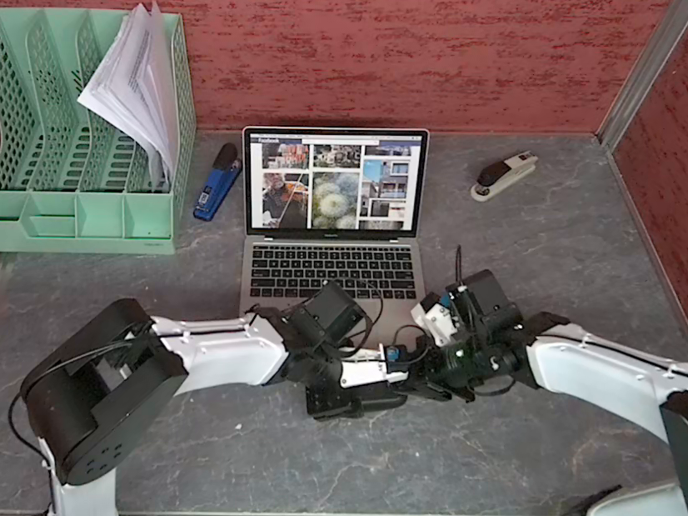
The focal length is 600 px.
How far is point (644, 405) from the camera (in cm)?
51.6
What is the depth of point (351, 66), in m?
1.140
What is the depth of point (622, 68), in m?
1.146
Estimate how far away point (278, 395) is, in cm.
89.3
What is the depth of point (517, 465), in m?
0.839
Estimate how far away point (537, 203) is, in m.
1.134
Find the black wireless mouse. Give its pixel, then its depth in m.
(323, 401), 0.804 m
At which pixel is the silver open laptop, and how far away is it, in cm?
(323, 206), 103.7 cm
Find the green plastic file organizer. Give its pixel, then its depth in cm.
(74, 191), 102.4 cm
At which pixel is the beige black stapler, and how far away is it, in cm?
(492, 178), 110.6 cm
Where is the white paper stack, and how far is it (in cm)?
(135, 83), 89.4 cm
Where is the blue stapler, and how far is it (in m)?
(226, 167), 1.131 m
